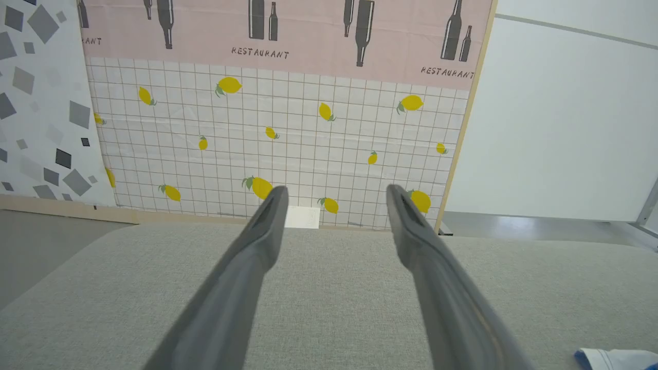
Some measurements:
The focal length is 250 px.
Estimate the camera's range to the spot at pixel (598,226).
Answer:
119.3 cm
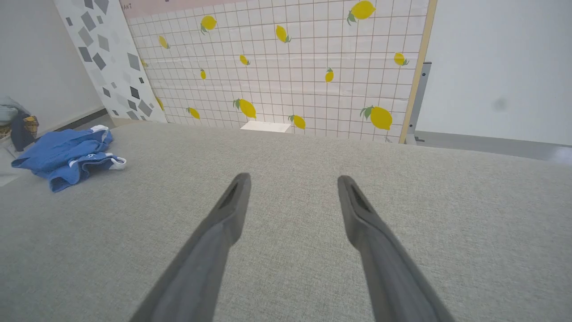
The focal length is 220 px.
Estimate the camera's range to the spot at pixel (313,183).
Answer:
30.1 cm
